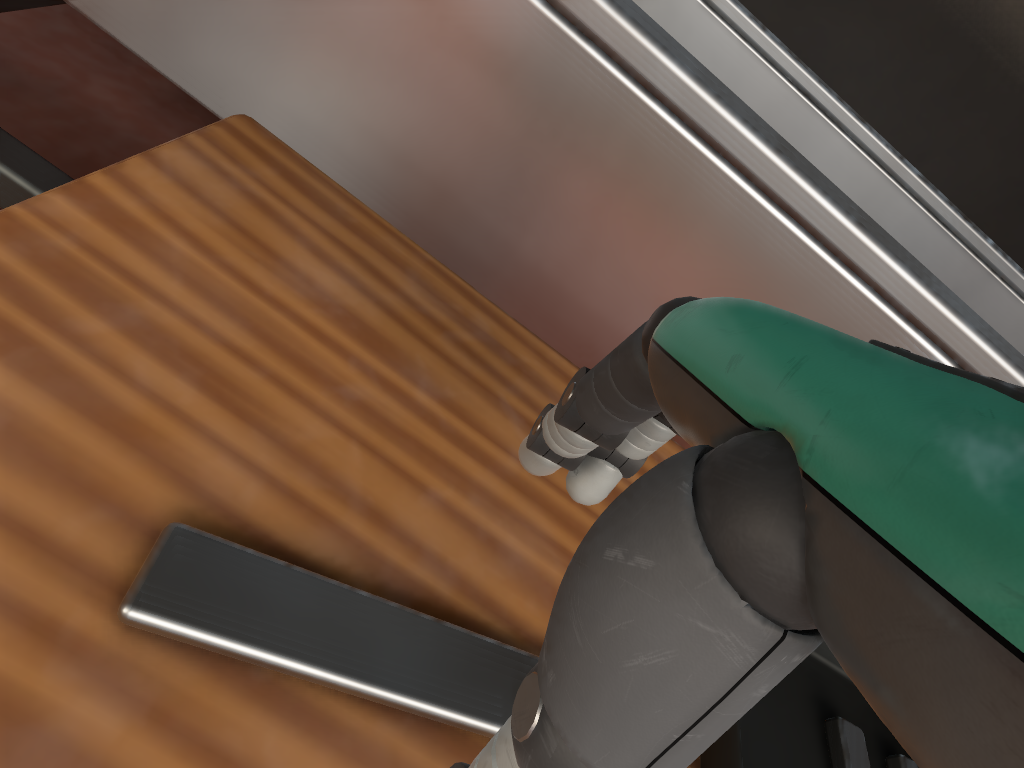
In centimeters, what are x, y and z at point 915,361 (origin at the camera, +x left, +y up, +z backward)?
(-6.4, 0.4, -10.0)

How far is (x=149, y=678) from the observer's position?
0.191 metres

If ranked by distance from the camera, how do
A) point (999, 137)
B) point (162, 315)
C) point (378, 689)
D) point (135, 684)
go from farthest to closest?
1. point (999, 137)
2. point (162, 315)
3. point (378, 689)
4. point (135, 684)

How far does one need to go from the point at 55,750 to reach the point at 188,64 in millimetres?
688

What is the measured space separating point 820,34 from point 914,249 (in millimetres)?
2582

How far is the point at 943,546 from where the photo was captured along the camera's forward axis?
6.7 centimetres

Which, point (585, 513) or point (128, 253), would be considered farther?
point (585, 513)

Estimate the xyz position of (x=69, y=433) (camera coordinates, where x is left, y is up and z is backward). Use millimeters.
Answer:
(154, -17, -218)

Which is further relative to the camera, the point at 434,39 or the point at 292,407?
the point at 434,39

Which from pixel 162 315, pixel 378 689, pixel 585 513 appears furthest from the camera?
pixel 585 513

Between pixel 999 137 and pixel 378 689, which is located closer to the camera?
pixel 378 689

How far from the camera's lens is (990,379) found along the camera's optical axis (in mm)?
85

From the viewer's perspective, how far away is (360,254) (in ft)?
1.188

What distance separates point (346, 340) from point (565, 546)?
15.3 cm

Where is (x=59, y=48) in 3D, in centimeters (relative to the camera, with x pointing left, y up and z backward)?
(102.6, 76.1, -142.0)

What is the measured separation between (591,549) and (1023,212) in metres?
4.661

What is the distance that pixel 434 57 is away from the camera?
1.926 ft

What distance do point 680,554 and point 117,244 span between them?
28.1cm

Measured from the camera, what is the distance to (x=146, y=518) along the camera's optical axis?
21.6 cm

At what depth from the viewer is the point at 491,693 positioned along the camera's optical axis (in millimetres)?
240

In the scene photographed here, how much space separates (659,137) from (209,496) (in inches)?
19.70

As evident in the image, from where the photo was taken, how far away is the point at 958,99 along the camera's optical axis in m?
3.367

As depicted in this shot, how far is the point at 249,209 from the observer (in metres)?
0.332
